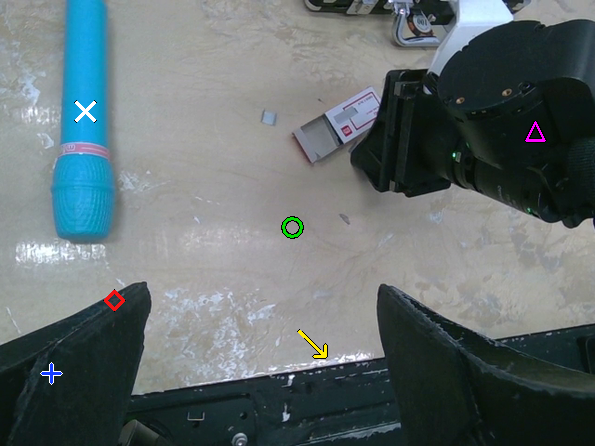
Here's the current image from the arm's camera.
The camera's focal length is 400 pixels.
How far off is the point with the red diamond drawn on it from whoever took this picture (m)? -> Approximately 0.119 meters.
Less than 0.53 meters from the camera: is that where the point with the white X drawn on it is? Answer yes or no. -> Yes.
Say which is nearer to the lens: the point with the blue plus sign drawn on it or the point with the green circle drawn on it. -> The point with the blue plus sign drawn on it.
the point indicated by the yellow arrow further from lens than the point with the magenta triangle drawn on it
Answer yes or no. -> Yes.
